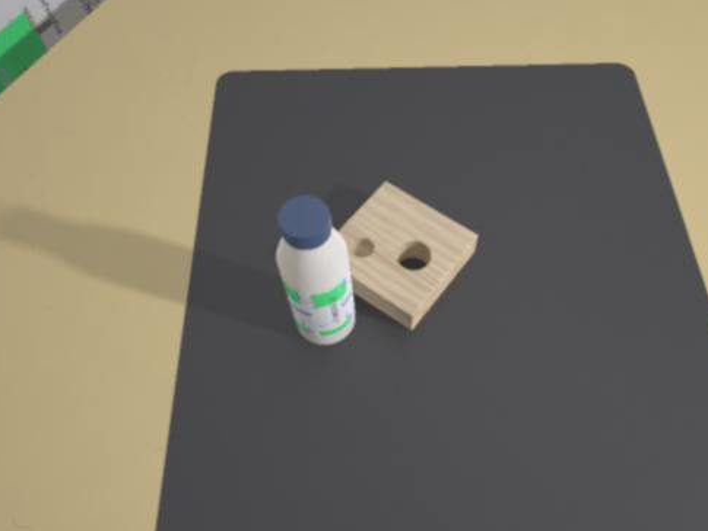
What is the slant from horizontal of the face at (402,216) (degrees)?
0 degrees
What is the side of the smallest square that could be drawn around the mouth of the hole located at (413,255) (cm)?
3 centimetres
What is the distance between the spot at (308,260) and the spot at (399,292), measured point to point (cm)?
10 centimetres
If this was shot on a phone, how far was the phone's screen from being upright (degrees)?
58 degrees
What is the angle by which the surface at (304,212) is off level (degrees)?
0 degrees
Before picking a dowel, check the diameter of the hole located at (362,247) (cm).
2 centimetres
